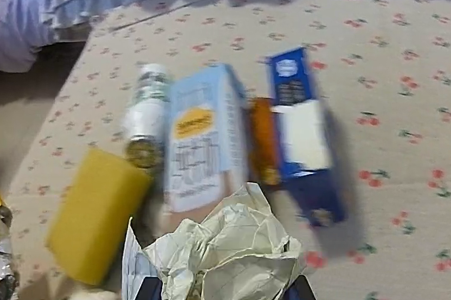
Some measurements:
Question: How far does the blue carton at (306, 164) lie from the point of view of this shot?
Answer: Approx. 0.163 meters.

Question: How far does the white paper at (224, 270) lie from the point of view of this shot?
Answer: Approx. 0.111 meters.

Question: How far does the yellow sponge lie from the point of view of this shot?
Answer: Approx. 0.230 meters.

